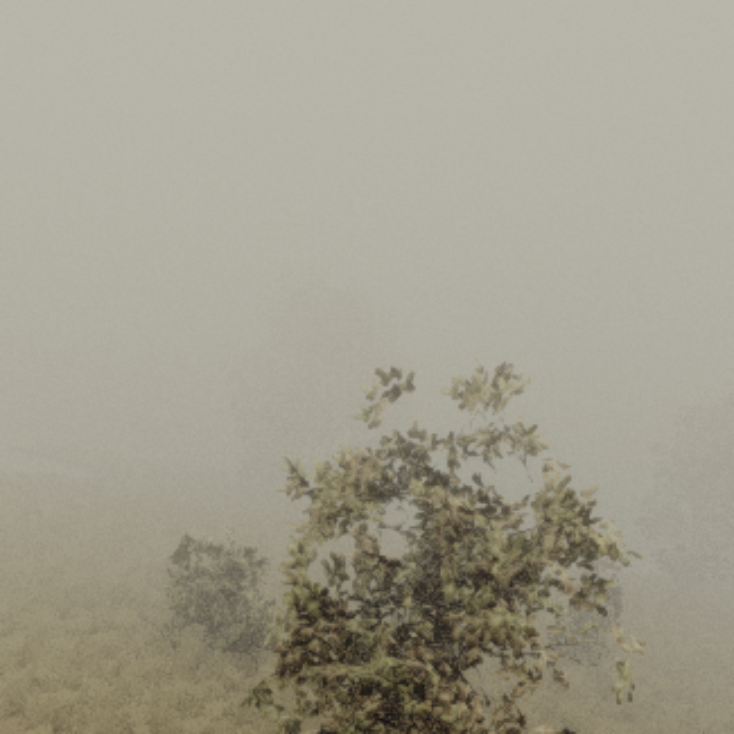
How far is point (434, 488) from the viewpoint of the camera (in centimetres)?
729

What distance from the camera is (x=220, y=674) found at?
1543 cm

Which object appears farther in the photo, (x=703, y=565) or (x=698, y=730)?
(x=703, y=565)

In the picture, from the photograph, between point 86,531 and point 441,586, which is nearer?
point 441,586

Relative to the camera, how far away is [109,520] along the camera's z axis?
3045 cm

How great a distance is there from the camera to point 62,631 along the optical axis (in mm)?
15813

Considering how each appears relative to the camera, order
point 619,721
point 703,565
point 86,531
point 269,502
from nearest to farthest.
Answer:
point 619,721, point 86,531, point 703,565, point 269,502

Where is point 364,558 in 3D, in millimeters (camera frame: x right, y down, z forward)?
(-44, 2455, 8829)

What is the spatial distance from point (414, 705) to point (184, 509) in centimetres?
3374

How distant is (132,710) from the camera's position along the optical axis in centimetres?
1251

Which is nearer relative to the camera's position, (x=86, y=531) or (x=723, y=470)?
(x=86, y=531)

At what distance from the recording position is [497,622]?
23.2ft

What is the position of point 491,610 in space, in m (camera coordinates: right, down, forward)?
(1.25, 2.54, 7.24)

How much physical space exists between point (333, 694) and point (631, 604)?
31041mm

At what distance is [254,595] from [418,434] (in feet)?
29.2

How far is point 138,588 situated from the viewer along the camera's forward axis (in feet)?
69.9

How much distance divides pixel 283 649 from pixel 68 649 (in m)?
8.95

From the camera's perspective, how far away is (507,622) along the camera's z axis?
23.3 feet

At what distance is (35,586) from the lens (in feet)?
63.8

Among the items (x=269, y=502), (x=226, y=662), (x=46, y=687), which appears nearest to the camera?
(x=46, y=687)
